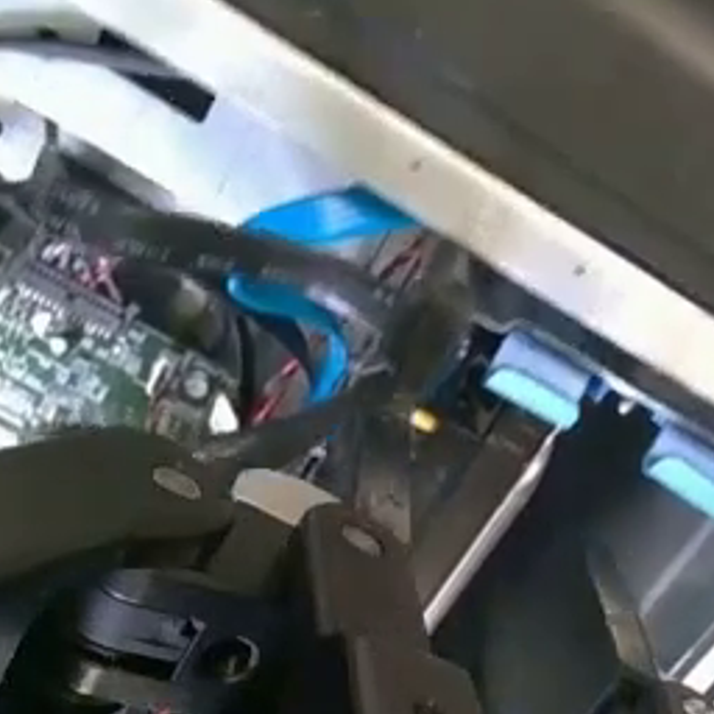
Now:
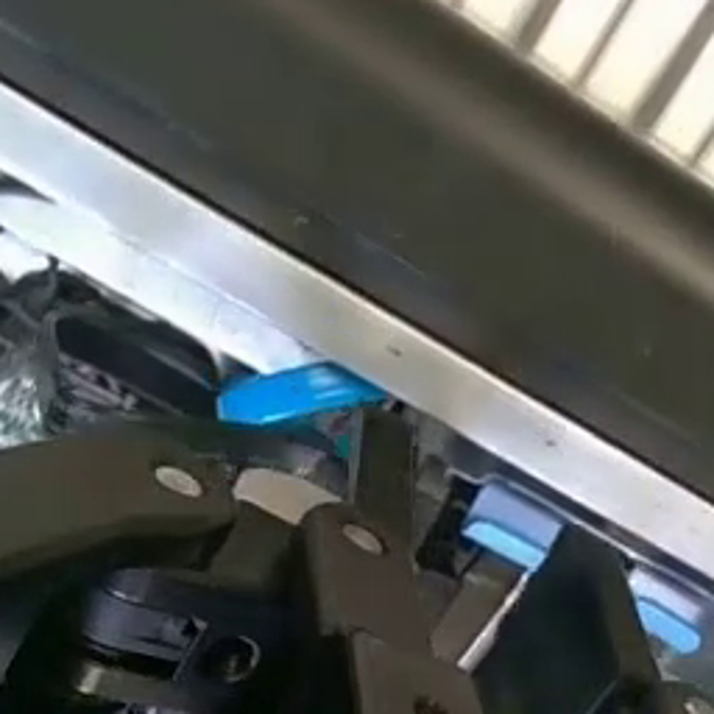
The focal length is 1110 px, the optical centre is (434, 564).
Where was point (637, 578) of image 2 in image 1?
[664, 441]
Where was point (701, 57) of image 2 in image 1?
out of view
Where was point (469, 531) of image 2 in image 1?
[492, 382]
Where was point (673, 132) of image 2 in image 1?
hidden
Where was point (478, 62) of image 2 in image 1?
out of view
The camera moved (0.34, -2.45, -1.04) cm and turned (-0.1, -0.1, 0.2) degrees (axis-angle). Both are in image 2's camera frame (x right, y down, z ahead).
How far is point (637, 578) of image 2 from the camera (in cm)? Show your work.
Match in image 1: (664, 441)
Lens distortion: small
With the camera's turn undone = (664, 441) rotated by (0.1, 0.1, -0.2) degrees = (666, 438)
Parallax in y = 438 - 578 = -140 px
Pixels from centre = 438 - 564 = -126 px
Depth = (focal length · move down - pixels from centre · move ahead) / parallax = (1110 · (-2.45) - (-126) · (-1.04)) / (-140) = (-2719.5 - 131.04) / (-140) = -2850.54 / (-140) = 20.4 cm
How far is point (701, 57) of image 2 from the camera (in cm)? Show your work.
Match in image 1: out of view, so can't triangulate
Depth ≈ 29.4 cm
